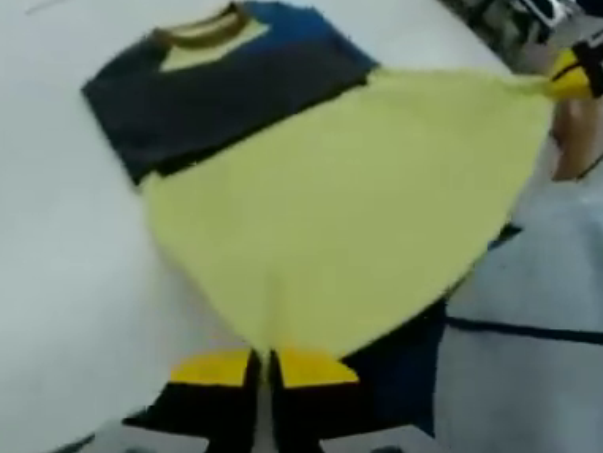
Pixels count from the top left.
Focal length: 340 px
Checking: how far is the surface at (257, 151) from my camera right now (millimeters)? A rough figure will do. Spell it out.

two hundred ninety-eight millimetres

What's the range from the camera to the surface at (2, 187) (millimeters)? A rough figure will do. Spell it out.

two hundred thirty-six millimetres

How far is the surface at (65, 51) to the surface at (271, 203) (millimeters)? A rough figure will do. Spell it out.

three hundred forty-one millimetres

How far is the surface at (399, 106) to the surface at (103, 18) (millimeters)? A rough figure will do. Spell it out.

four hundred four millimetres

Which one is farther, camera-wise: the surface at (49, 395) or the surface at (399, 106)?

the surface at (399, 106)

